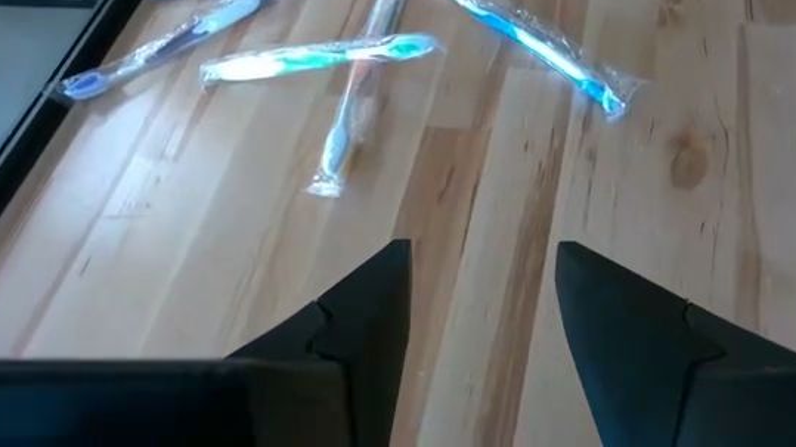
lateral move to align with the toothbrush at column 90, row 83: 299 millimeters left
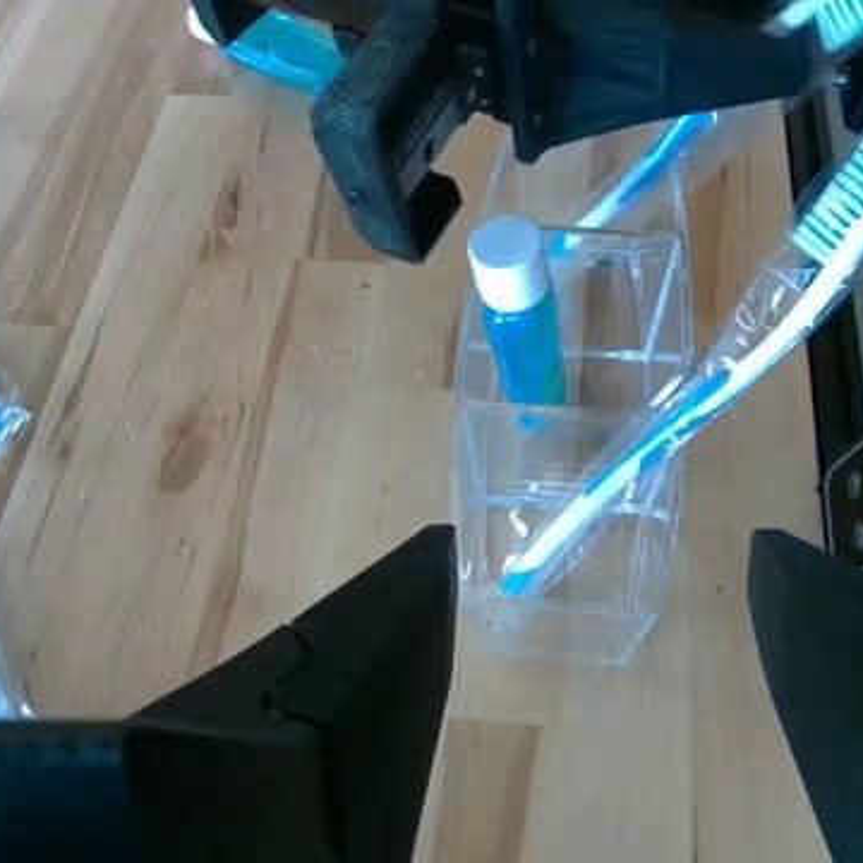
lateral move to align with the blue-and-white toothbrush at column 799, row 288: 56 millimeters right
